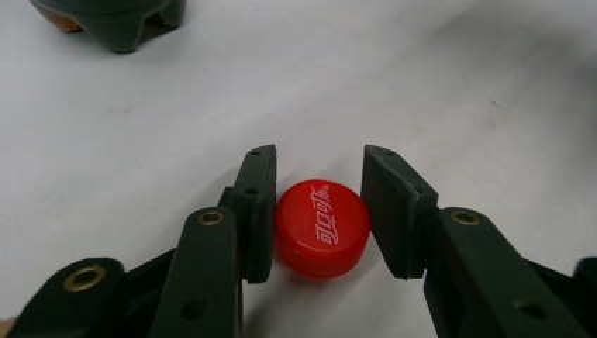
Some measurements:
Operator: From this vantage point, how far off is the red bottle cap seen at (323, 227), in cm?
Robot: I'd estimate 9 cm.
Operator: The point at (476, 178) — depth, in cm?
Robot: It's about 16 cm away.
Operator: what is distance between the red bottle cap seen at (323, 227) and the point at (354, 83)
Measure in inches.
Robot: Straight line: 5 in.
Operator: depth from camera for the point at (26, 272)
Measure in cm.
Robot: The camera is 12 cm from the point at (26, 272).
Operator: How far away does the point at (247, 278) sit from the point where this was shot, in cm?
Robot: The depth is 8 cm.
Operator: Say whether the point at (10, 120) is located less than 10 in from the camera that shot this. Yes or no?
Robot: Yes.
